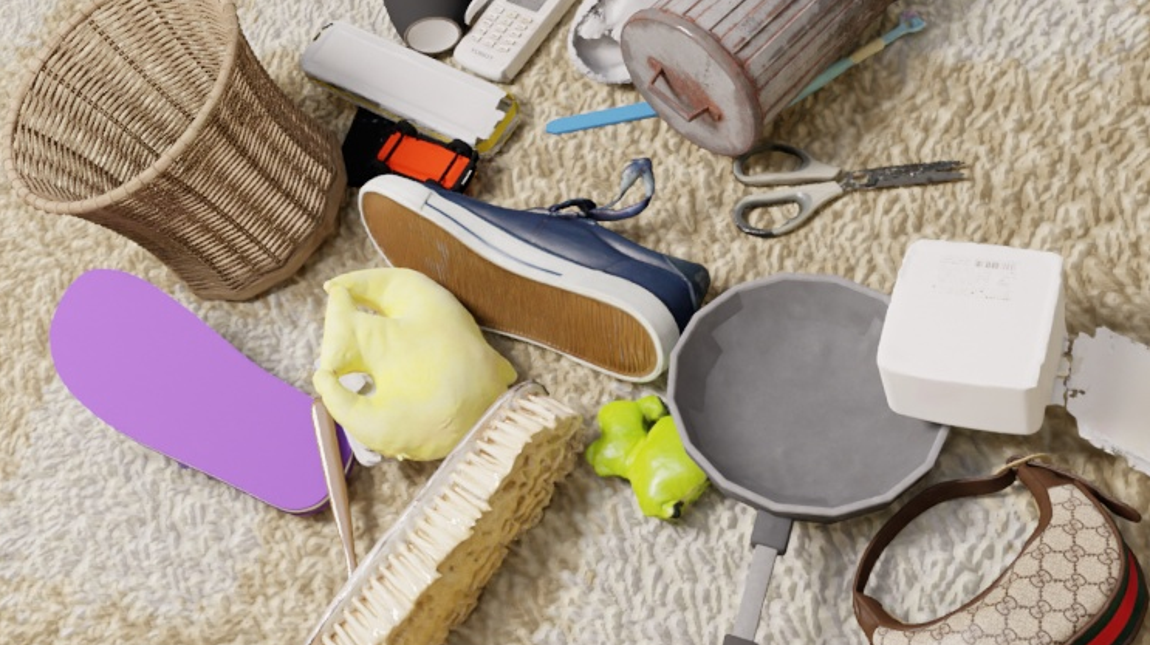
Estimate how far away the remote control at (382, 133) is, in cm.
124.9
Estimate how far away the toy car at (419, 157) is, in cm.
117.4
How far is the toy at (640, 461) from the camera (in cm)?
96.1
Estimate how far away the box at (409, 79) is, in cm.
122.5
